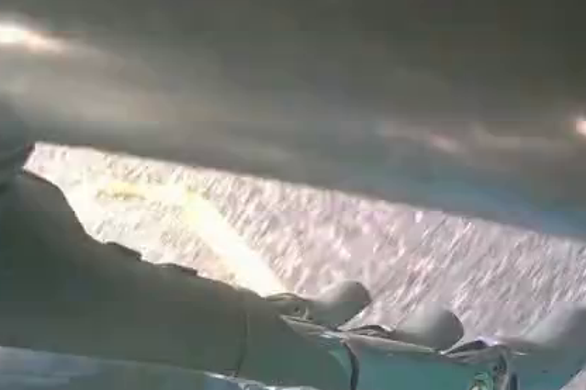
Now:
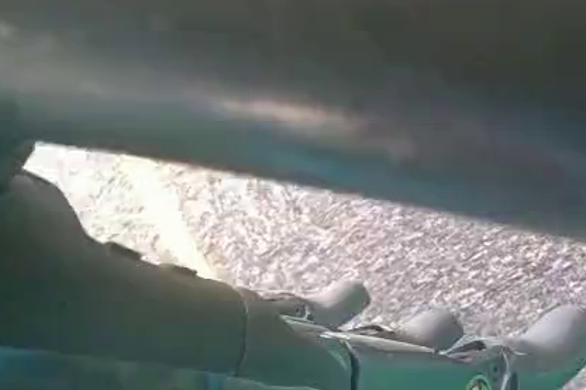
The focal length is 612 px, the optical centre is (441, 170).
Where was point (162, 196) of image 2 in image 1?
[236, 253]
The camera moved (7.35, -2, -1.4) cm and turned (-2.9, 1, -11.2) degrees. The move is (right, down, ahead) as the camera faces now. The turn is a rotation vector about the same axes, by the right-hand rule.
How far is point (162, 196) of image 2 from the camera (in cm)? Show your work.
Match in image 1: (236, 253)
Lens distortion: small
With the camera's turn undone = (236, 253) rotated by (2.9, -1, 11.2) degrees = (216, 180)
Shift in x = 216 - 162 = 54 px
Pixels from centre = 216 - 441 = -225 px
Depth = (focal length × move right - pixels from centre × move ahead) / shift = (612 × 7.35 - (-225) × (-1.4)) / 54 = (4498.2 - 315) / 54 = 4183.2 / 54 = 77.5 cm
